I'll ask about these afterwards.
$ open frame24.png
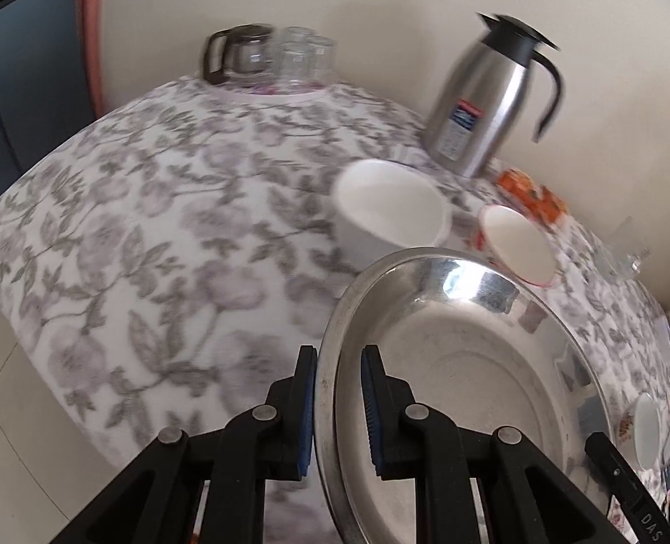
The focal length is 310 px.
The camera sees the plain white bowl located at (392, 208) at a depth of 13.4 in.
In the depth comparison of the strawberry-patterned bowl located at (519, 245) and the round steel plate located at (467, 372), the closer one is the round steel plate.
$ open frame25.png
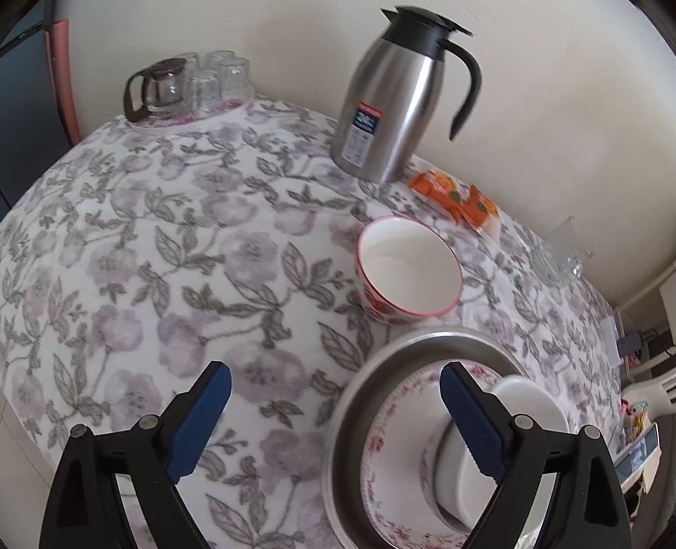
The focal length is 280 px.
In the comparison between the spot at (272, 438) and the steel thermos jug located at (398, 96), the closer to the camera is the spot at (272, 438).
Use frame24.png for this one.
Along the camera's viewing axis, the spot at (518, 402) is 6.8 in out.
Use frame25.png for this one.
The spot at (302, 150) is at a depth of 16.1 in.
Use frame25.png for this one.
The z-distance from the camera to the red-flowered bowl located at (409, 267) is 12.5 in.
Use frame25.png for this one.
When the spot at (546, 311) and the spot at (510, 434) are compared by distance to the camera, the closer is the spot at (510, 434).
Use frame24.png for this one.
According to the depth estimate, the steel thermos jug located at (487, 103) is 13.6 in from the camera.
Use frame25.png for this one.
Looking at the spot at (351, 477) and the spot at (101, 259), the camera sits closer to the spot at (351, 477).
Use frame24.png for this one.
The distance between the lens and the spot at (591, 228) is 20.2 in.
